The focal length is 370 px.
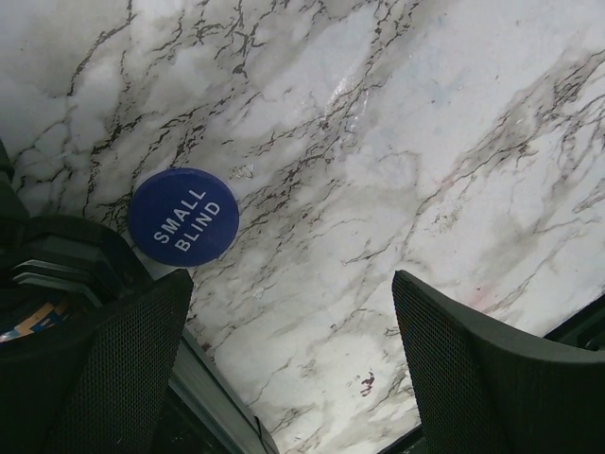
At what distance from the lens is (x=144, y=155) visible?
0.151m

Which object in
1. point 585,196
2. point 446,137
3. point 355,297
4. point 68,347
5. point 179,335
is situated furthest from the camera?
point 585,196

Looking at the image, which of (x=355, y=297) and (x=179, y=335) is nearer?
(x=179, y=335)

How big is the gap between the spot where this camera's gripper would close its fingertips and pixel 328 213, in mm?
54

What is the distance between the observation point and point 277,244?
0.624 feet

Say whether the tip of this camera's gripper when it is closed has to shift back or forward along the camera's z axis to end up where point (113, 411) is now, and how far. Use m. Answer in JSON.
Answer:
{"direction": "back", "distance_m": 0.057}

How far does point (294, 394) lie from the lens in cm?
24.9

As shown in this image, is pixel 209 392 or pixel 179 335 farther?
pixel 209 392

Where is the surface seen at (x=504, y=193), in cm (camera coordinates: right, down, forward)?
(12.0, -2.3, 22.2)

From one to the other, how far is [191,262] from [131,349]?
0.253 feet

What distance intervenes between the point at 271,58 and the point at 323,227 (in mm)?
85

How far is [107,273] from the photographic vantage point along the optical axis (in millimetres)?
125

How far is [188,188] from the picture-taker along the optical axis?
15.9 cm

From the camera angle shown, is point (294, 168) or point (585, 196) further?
point (585, 196)

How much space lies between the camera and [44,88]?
13.0 cm

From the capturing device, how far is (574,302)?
0.997 feet

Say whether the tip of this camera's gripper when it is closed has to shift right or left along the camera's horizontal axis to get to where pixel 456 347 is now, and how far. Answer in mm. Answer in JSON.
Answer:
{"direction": "right", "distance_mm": 42}

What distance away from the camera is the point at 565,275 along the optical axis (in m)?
0.283

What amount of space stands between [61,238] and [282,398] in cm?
17.9

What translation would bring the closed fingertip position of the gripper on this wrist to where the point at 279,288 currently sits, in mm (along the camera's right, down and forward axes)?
(-8, 12, 55)

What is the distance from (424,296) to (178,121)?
115 mm

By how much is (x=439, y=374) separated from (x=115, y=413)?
0.084 metres

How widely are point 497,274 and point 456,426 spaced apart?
0.642ft

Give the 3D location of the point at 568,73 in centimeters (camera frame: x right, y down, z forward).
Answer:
(14.1, -8.5, 19.6)

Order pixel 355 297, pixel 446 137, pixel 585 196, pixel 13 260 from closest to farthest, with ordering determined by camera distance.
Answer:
pixel 13 260
pixel 446 137
pixel 355 297
pixel 585 196

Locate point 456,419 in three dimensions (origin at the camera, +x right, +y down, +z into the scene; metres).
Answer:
(0.036, 0.045, 0.088)

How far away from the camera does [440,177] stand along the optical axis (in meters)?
0.202
